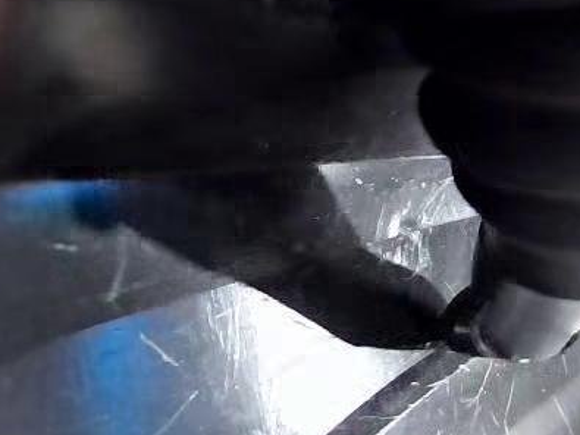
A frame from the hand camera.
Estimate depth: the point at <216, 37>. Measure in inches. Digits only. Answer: 4.2
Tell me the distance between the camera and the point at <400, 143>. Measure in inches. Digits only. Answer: 4.7
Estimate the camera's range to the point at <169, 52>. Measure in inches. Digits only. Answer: 4.3
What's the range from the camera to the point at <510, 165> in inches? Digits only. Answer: 3.1
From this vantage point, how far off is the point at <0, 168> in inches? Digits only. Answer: 4.8
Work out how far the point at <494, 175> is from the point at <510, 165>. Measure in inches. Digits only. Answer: 0.2
